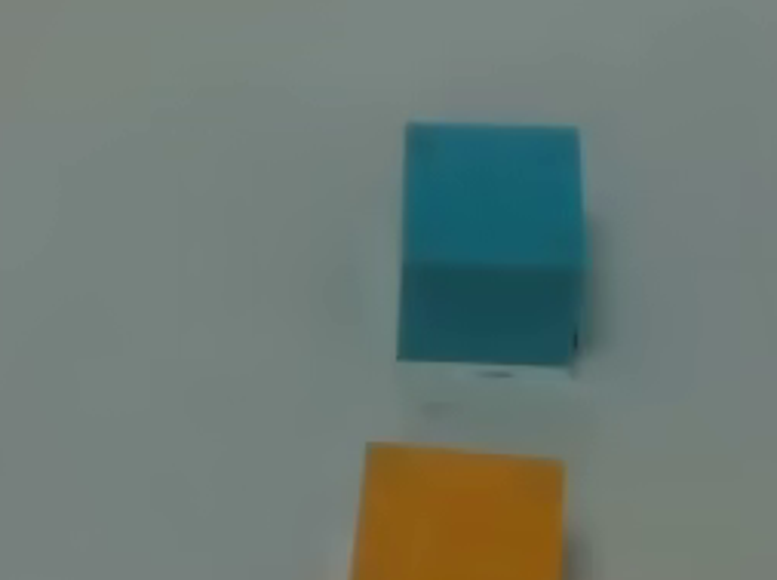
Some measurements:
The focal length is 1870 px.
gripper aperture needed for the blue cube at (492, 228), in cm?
Approximately 4.0 cm.
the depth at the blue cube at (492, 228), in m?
Approximately 0.410 m.
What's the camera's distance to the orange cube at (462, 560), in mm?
Approximately 362 mm.
